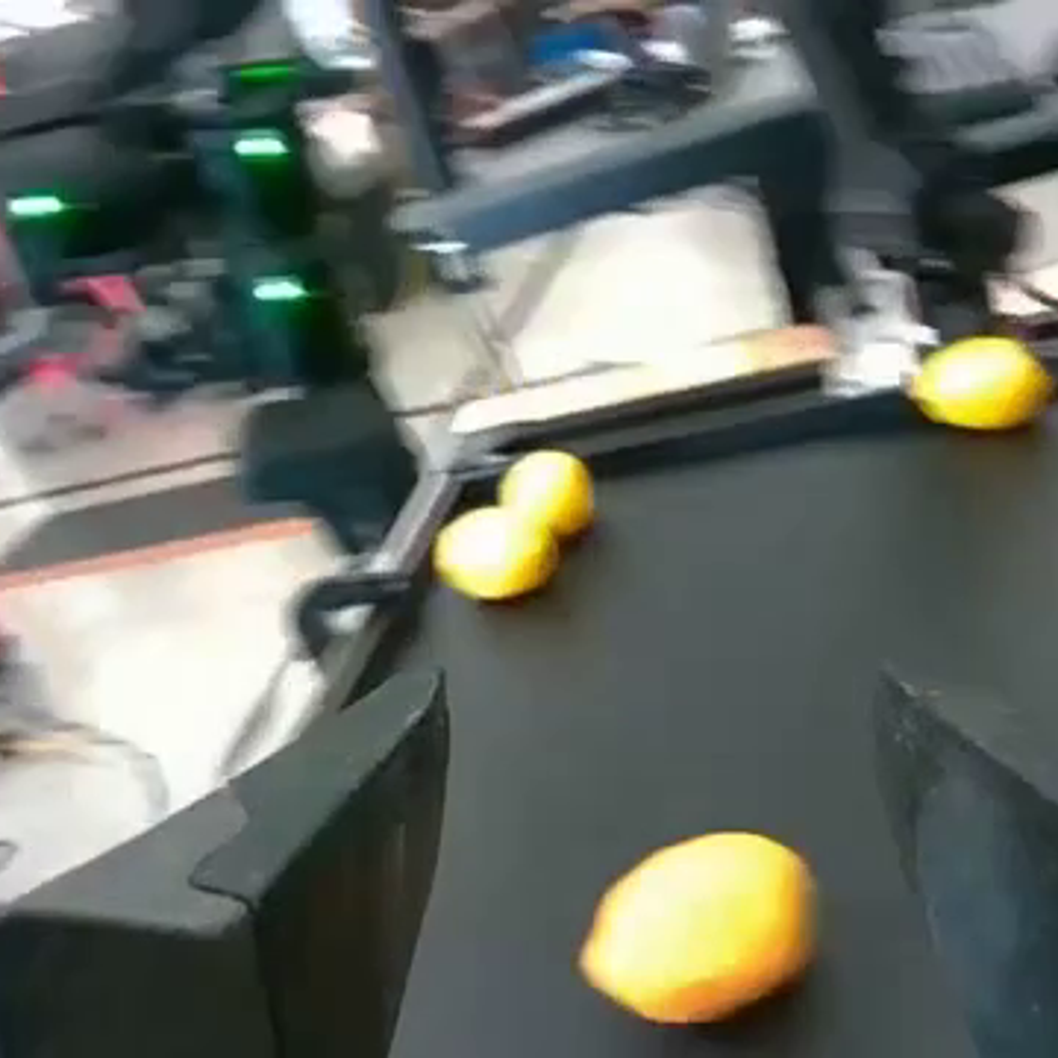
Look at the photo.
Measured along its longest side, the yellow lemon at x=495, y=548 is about 7.7 cm.
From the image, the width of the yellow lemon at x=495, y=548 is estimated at 5.4 cm.
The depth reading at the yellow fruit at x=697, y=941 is 30.5 cm.
